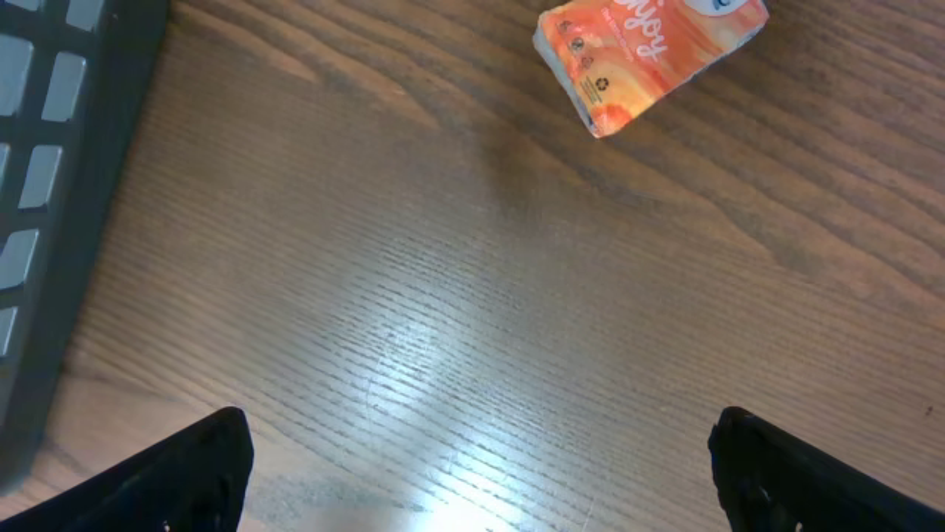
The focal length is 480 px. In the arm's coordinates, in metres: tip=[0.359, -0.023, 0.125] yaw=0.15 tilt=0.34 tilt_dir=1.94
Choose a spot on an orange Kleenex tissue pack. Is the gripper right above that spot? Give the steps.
Orange Kleenex tissue pack: at (625, 49)
Where the gripper would land: (495, 302)
Offset right in the picture ≈ 0.047 m
Offset up in the picture ≈ 0.103 m
Picture right, in the arm's axes = (cos(yaw), sin(yaw)) = (cos(0.15), sin(0.15)) = (0.989, 0.149)
Picture up, in the arm's axes = (-sin(yaw), cos(yaw)) = (-0.149, 0.989)
Move = offset right × picture right + offset up × picture up = 0.047 × (0.989, 0.149) + 0.103 × (-0.149, 0.989) = (0.031, 0.109) m
New position = tip + move = (0.359, -0.023) + (0.031, 0.109) = (0.390, 0.086) m
Length of the move = √(0.031² + 0.109²) = 0.113 m
Lined up (within 0.02 m)? 0.113 ≥ 0.02, so no
